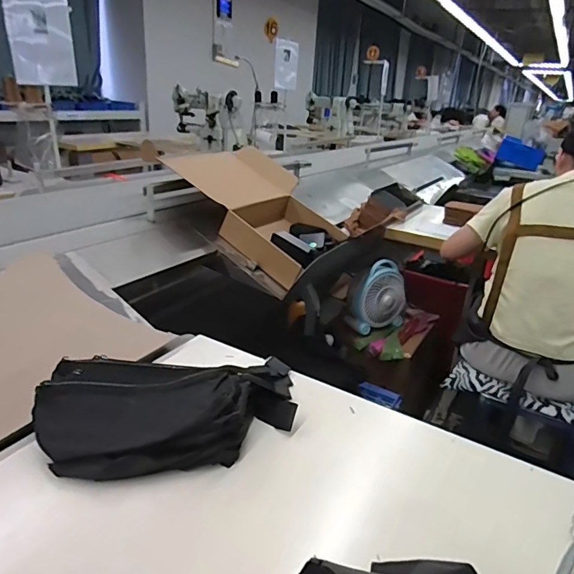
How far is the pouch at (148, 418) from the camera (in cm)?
57.2
